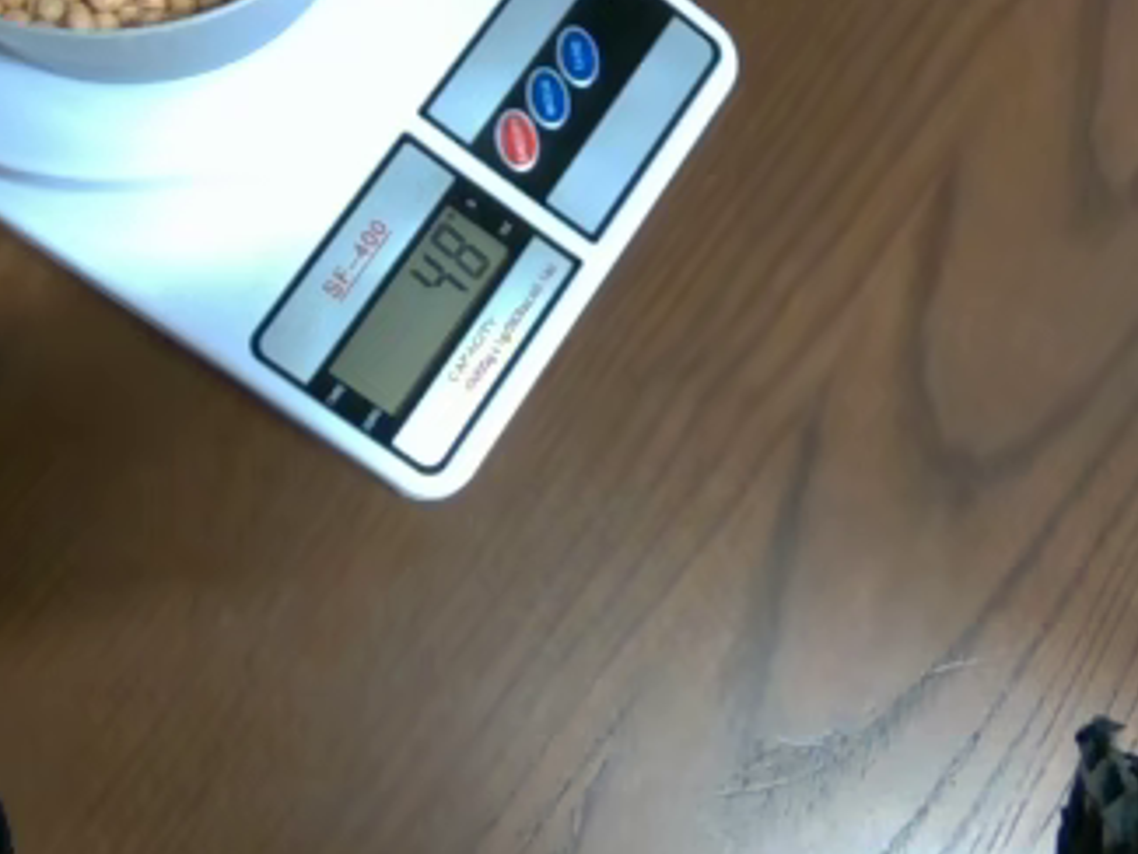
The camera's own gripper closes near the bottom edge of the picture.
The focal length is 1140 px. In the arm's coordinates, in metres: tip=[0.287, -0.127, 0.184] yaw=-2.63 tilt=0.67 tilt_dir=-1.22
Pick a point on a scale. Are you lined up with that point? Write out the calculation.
Scale: pixel (355, 204)
Going straight down, the gripper lands at: (435, 710)
Gap right in the picture ≈ -0.024 m
Gap up in the picture ≈ 0.121 m
Picture right, in the arm's axes = (cos(yaw), sin(yaw)) = (cos(-2.63), sin(-2.63)) = (-0.872, -0.490)
Picture up, in the arm's axes = (-sin(yaw), cos(yaw)) = (0.490, -0.872)
Move = gap right · picture right + gap up · picture up = -0.024 · (-0.872, -0.490) + 0.121 · (0.490, -0.872) = (0.080, -0.094) m
Target = tip + move = (0.287, -0.127) + (0.080, -0.094) = (0.367, -0.221) m
Distance to move = √(0.080² + (-0.094)²) = 0.123 m
Lined up (within 0.02 m)? 0.123 ≥ 0.02, so no
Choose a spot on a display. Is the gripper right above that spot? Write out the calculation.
Display: pixel (393, 348)
Going straight down, the gripper lands at: (435, 710)
Gap right in the picture ≈ -0.013 m
Gap up in the picture ≈ 0.087 m
Picture right, in the arm's axes = (cos(yaw), sin(yaw)) = (cos(-2.63), sin(-2.63)) = (-0.872, -0.490)
Picture up, in the arm's axes = (-sin(yaw), cos(yaw)) = (0.490, -0.872)
Move = gap right · picture right + gap up · picture up = -0.013 · (-0.872, -0.490) + 0.087 · (0.490, -0.872) = (0.054, -0.069) m
Target = tip + move = (0.287, -0.127) + (0.054, -0.069) = (0.341, -0.196) m
Distance to move = √(0.054² + (-0.069)²) = 0.088 m
Lined up (within 0.02 m)? 0.088 ≥ 0.02, so no
